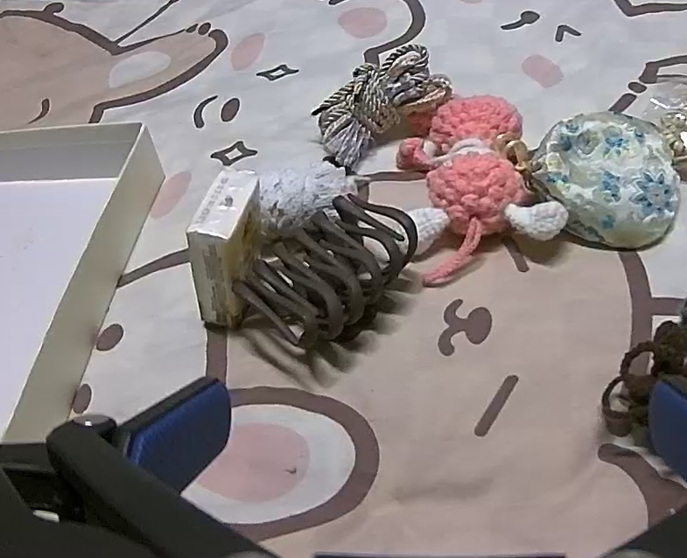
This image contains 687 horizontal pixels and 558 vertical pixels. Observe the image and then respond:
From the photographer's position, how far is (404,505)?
0.29 meters

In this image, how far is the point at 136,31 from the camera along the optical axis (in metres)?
0.62

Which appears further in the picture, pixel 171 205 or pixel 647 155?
pixel 171 205

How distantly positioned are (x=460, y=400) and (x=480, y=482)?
0.05 meters

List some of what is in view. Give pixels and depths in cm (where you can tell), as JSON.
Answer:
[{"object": "yellow soap box", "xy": [220, 259], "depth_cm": 32.9}, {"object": "empty white box lid", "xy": [131, 174], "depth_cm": 42.6}, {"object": "floral pouch", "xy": [614, 183], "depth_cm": 35.2}, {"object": "pink crochet doll", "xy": [469, 174], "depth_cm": 36.1}, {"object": "brown wire holder", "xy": [328, 279]}]

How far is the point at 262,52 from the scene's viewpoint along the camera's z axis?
55.1 centimetres

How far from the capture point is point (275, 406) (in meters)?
0.34

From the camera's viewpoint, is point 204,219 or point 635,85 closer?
point 204,219

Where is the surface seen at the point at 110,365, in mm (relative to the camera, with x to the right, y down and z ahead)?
(-140, 53, 372)

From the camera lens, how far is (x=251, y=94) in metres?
0.51

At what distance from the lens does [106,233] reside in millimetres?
397

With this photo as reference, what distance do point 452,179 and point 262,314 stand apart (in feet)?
0.44

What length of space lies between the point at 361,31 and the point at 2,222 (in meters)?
0.35

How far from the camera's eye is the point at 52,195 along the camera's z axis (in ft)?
1.59

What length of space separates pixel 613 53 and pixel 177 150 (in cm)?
36.1

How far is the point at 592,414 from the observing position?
30.0cm

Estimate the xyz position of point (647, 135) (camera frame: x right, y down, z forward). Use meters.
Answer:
(0.186, -0.088, 0.363)

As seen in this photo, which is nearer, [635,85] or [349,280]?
[349,280]
